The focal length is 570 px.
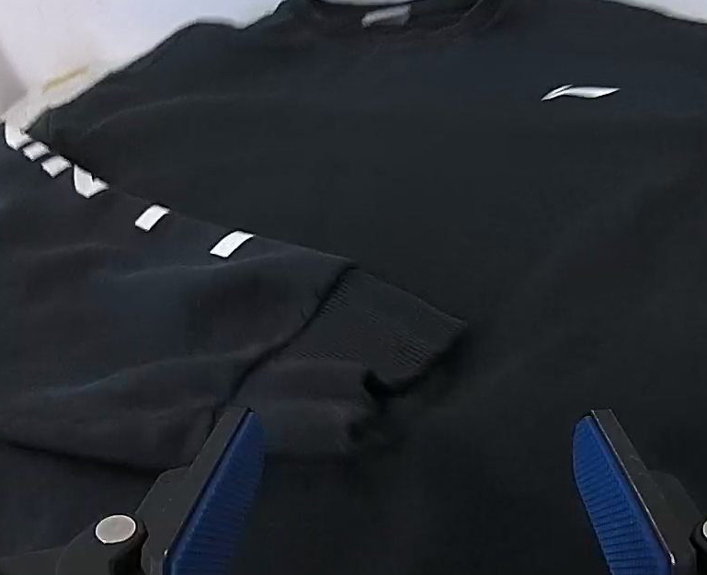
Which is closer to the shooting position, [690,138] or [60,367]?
[60,367]

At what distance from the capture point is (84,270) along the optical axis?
0.881ft

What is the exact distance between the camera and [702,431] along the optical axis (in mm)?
157

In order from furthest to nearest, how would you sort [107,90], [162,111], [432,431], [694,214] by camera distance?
[107,90] → [162,111] → [694,214] → [432,431]

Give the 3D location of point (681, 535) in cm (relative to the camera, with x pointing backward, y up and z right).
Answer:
(-6.5, -3.6, 4.5)

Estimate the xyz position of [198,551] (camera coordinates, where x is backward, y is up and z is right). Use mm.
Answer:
(-78, -39, -24)

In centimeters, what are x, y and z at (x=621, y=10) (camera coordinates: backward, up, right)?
(-37.4, 21.8, 20.5)

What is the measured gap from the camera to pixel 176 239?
0.275 meters

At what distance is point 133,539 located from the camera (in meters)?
0.073

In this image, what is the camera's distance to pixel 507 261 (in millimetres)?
237

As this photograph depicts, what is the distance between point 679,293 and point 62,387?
25.5 centimetres

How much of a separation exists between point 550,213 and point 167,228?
0.189 m

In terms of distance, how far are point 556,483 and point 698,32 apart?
0.363 meters

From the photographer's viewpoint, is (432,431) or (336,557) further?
(432,431)

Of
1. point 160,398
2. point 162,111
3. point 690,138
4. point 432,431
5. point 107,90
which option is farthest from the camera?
point 107,90

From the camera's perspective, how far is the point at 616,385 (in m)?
0.177

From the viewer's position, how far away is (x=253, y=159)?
317mm

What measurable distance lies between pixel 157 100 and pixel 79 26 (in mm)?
247

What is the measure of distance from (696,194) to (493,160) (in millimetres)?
107

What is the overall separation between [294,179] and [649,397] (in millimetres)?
207

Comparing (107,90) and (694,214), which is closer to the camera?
(694,214)

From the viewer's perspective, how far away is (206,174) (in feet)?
1.034

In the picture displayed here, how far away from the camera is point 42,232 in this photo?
29.4cm
